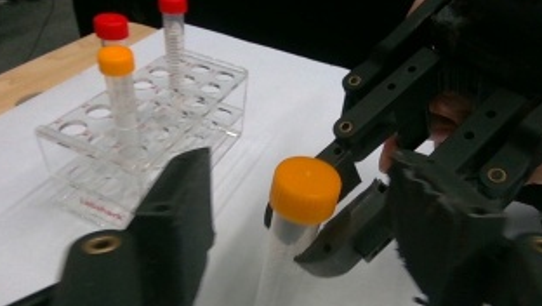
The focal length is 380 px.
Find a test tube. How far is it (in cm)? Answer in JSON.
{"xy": [115, 61], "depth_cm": 22.2}
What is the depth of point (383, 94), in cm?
15.3
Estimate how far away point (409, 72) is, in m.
0.155
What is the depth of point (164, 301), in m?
0.083
